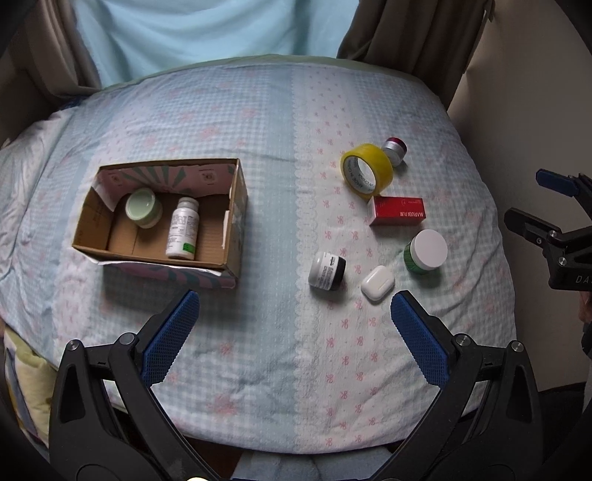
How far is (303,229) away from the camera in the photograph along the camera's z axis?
39.4cm

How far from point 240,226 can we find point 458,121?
0.92m

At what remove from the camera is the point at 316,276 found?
0.32 meters

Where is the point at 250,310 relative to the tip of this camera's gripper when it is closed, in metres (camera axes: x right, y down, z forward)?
(-0.070, 0.095, 0.203)

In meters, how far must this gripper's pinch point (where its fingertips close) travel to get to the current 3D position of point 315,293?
0.23

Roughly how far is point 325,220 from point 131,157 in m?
0.49

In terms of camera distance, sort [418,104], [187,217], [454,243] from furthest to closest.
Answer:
[418,104] > [454,243] > [187,217]

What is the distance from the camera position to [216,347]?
0.30m

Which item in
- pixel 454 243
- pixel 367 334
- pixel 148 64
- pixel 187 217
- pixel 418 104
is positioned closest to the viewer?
pixel 367 334

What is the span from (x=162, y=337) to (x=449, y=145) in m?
0.69

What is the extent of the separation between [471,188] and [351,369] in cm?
49.4

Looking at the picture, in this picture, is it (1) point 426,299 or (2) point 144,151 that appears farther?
(2) point 144,151

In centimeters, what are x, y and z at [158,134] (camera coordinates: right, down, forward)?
(-34.9, -23.4, 46.9)

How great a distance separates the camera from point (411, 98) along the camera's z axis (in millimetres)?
557

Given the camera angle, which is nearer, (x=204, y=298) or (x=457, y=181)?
(x=204, y=298)

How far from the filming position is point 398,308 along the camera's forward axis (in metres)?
0.10

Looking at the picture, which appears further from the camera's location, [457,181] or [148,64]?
[148,64]

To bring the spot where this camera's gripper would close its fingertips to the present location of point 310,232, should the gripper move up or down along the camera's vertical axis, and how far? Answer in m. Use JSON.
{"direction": "up", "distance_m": 0.026}

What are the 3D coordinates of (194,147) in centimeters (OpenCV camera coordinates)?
(-22.5, -17.7, 45.2)

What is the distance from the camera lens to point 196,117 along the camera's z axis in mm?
489

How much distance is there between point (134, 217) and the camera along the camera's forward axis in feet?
1.11

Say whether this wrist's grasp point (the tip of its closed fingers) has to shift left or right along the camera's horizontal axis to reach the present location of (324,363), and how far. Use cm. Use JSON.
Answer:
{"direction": "right", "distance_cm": 4.4}

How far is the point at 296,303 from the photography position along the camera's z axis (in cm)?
34.2

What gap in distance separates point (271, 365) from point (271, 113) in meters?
0.52

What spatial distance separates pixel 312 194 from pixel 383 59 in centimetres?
66.5

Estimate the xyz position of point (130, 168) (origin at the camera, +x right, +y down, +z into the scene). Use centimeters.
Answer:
(-30.1, -10.7, 32.5)

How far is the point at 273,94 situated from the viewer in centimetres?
52.7
